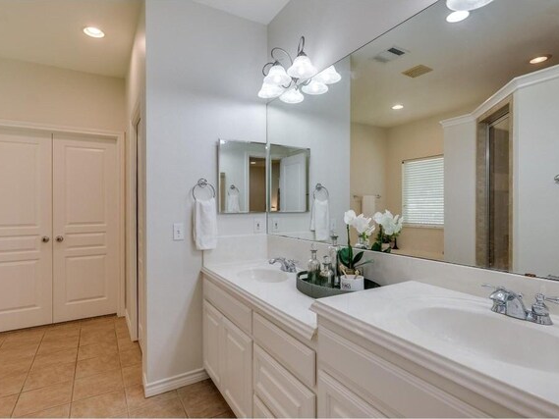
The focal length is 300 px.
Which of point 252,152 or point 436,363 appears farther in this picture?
point 252,152

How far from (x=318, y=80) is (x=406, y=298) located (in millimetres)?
1437

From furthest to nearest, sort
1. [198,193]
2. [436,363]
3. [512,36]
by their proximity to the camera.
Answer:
[198,193]
[512,36]
[436,363]

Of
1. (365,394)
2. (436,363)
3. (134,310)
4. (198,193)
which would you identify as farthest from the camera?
(134,310)

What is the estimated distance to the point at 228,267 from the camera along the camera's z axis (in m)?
2.06

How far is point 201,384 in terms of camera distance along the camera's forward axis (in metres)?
2.07

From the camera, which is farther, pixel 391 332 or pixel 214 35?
pixel 214 35

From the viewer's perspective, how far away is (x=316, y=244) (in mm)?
1908

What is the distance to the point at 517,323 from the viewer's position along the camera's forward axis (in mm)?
903

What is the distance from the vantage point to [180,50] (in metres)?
2.01

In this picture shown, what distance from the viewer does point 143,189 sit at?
1.94 m

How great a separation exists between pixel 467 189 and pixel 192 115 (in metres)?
1.70

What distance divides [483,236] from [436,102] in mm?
601

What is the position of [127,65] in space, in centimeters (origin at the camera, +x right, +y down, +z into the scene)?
(-154, -146, 297)

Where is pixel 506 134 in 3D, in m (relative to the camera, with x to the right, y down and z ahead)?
(0.83, -0.27, 1.11)

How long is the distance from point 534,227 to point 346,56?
49.3 inches

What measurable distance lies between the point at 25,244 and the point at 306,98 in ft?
10.2

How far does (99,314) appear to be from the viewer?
129 inches

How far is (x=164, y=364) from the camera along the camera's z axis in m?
1.99

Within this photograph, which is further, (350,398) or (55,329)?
(55,329)

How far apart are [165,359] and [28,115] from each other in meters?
2.72

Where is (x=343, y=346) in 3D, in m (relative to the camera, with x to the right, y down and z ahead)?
(0.20, 0.43, 0.95)

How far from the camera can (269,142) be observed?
7.82ft
